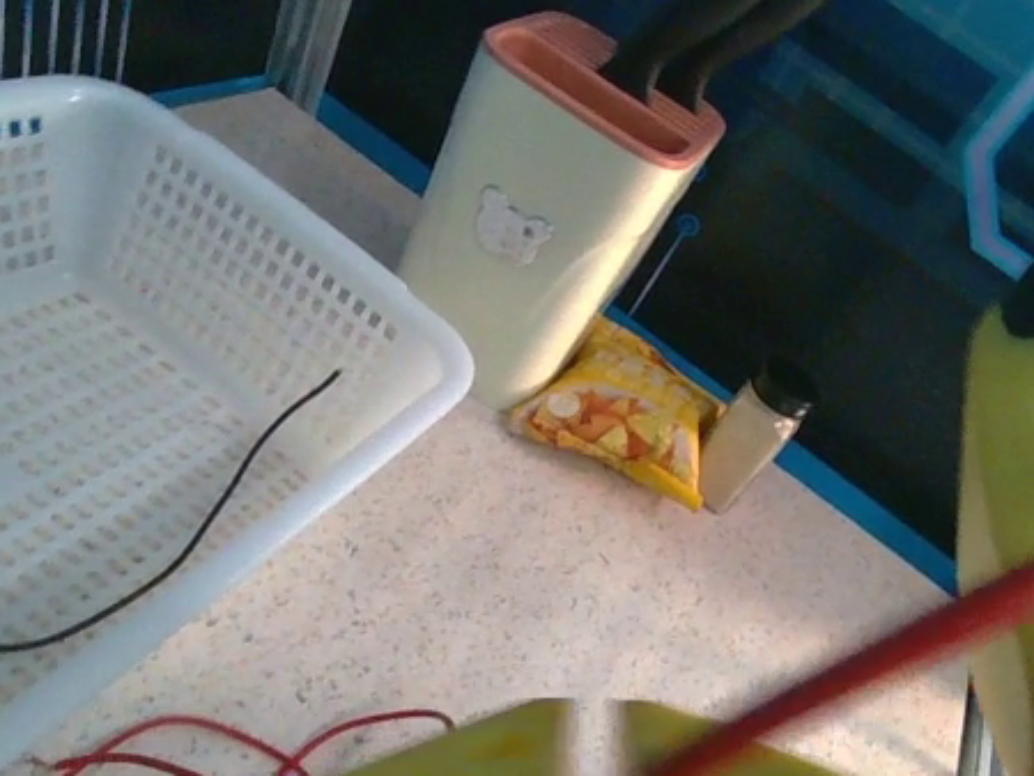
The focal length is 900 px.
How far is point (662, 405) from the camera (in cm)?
58.2
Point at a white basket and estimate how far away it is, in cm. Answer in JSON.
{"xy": [56, 244], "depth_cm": 47.2}
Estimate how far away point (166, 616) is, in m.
0.277
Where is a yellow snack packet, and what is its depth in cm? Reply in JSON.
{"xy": [621, 409], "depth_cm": 57.3}
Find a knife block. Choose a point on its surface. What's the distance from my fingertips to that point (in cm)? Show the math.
Where the fingertips would meet: at (591, 749), depth ≈ 9.3 cm
Knife block: at (561, 171), depth ≈ 47.6 cm
Ahead = object depth - fingertip depth = 47.6 - 9.3 = 38.3 cm
Right of the fingertips ≈ -1.0 cm
Down from the fingertips ≈ -16.7 cm
Distance = √(ahead² + right² + down²) = √(38.3² + (-1.0)² + (-16.7)²) = 41.8 cm
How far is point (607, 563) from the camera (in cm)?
53.1
